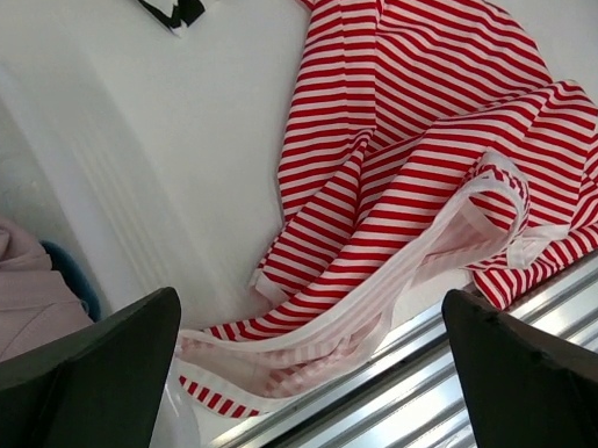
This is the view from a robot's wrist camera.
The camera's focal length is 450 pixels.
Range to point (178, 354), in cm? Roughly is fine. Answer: 32 cm
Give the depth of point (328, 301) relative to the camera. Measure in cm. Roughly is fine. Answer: 30 cm
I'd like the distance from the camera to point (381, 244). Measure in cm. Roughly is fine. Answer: 29 cm
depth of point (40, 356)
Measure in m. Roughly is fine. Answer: 0.09 m
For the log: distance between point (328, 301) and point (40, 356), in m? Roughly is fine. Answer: 0.22 m
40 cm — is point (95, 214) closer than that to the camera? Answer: Yep
